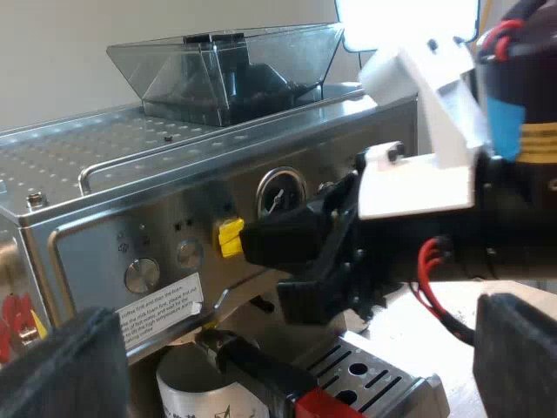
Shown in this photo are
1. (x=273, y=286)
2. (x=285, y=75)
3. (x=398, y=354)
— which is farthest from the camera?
(x=398, y=354)

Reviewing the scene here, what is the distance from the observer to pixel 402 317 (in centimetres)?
70.2

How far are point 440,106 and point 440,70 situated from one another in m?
0.02

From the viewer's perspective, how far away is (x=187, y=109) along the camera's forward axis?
16.06 inches

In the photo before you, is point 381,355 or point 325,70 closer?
point 325,70

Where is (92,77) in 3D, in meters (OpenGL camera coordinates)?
(-0.312, 0.234, -0.861)

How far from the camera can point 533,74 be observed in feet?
0.69

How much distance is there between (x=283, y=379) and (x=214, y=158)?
13.4cm

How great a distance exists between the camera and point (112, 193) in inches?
10.30

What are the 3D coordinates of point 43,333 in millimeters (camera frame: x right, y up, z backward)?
(-124, -57, -274)

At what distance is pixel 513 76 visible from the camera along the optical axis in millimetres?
215

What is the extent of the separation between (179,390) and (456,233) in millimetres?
240

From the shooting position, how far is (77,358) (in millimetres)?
98

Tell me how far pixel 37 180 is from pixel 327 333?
370mm

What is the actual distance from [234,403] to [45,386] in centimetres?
32.3

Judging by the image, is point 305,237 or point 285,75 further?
point 285,75

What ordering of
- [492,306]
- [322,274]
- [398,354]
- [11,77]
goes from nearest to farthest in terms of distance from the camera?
[492,306] → [322,274] → [398,354] → [11,77]

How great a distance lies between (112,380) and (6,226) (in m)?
0.18

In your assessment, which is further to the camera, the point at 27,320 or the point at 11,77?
the point at 11,77

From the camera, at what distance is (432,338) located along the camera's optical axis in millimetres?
655

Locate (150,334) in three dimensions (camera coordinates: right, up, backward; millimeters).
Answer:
(-75, -63, -295)

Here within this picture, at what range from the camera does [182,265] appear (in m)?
0.30

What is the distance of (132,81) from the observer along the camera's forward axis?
0.45 metres
